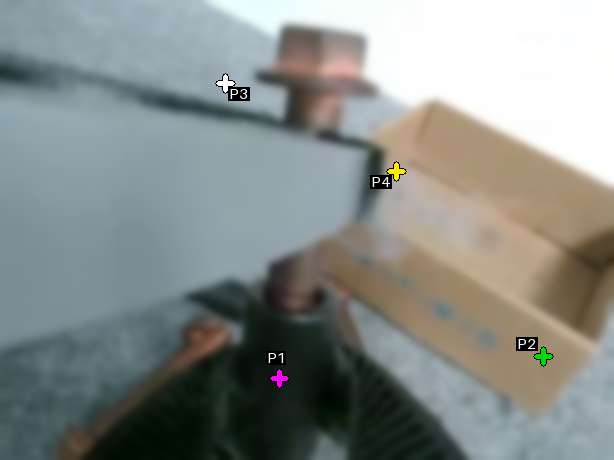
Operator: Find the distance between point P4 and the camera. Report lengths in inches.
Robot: 15.3 inches
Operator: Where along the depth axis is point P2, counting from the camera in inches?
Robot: 9.2 inches
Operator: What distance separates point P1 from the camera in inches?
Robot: 4.3 inches
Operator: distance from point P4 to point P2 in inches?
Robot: 7.3 inches
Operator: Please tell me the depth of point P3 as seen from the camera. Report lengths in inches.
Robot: 17.3 inches
